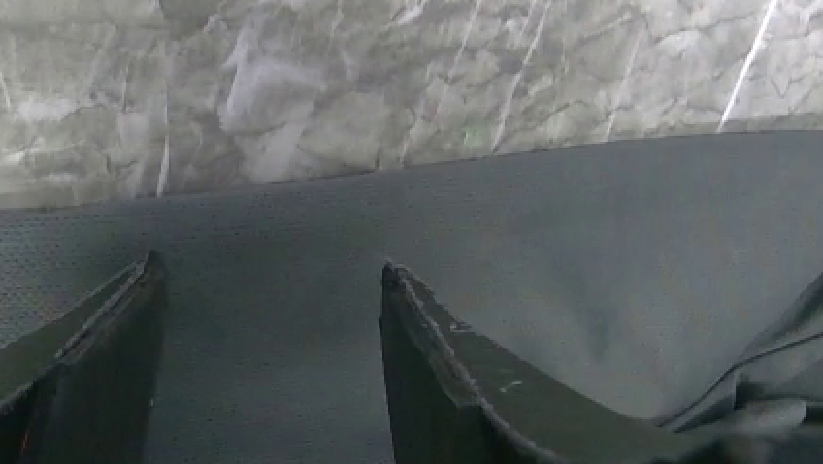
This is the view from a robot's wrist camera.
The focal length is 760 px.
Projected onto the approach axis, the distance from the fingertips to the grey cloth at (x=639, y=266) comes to 41 mm.
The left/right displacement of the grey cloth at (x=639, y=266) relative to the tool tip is 102 mm to the right.
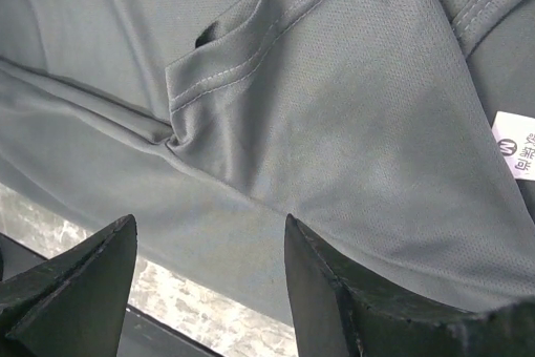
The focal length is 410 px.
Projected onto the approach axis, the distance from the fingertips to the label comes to 28 mm.
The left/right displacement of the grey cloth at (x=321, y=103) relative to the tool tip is 50 mm to the right.
